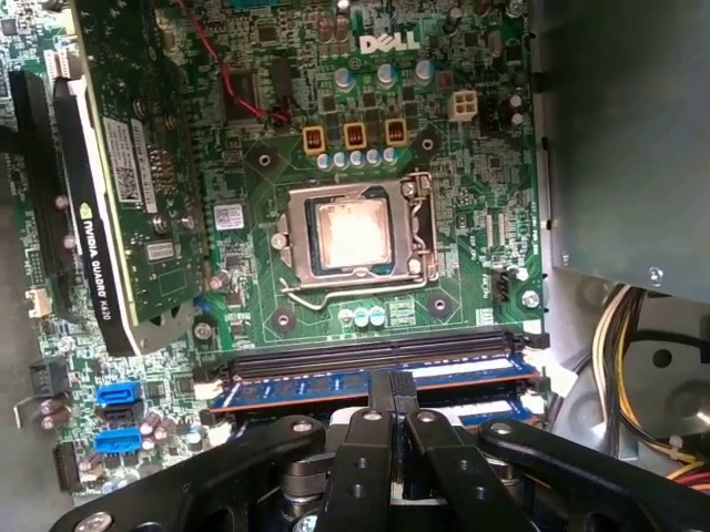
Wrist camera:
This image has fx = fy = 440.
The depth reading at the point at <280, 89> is 7.7 inches.
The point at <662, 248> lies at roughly 5.4 inches from the camera.
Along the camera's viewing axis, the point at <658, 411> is 9.0 inches out.
